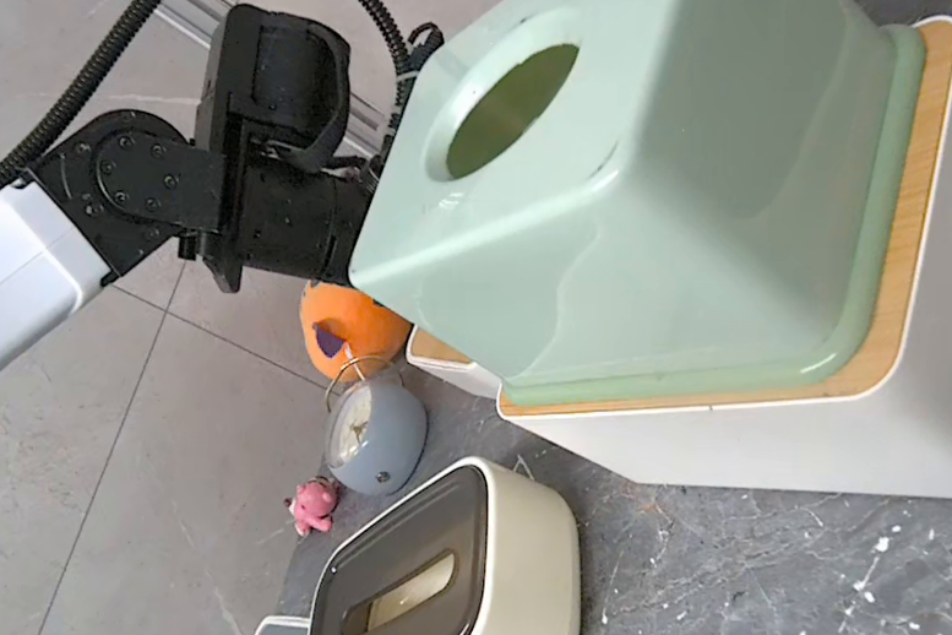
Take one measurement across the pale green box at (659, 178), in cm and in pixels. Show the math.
True span ≈ 18.1 cm
Opposite edges: (480, 18), (852, 352)
Span in the image = √((852 − 480)² + (352 − 18)²) = 500 px
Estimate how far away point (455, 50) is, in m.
0.339
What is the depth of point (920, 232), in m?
0.250
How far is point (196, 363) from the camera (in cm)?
83.3
